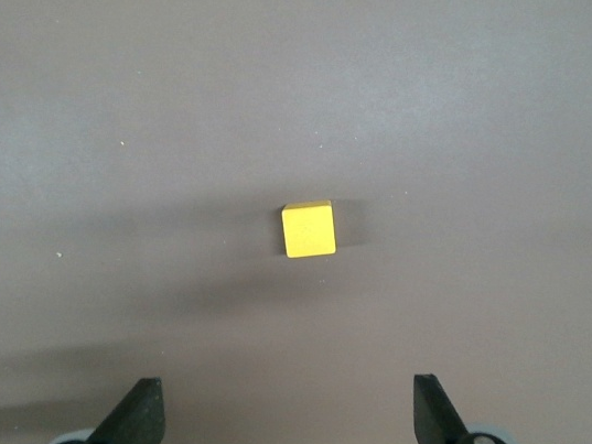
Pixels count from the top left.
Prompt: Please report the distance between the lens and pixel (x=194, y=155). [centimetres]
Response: 47.1 cm

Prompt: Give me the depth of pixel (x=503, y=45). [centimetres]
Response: 42.7 cm

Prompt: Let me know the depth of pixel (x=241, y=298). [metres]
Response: 0.496 m

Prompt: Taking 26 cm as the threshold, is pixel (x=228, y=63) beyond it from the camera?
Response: yes

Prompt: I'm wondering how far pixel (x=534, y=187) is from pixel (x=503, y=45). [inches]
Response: 6.0 in

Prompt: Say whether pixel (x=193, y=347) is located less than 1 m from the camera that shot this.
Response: yes

